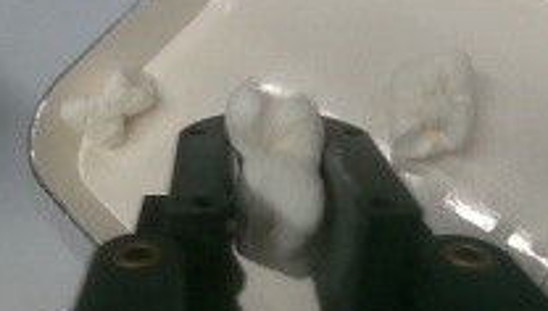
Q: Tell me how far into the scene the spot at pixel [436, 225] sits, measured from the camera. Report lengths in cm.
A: 15.0 centimetres
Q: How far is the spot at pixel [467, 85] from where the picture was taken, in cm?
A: 15.3 centimetres
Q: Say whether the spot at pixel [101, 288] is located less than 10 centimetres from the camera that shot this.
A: yes
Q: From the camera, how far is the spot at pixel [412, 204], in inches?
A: 3.1 inches
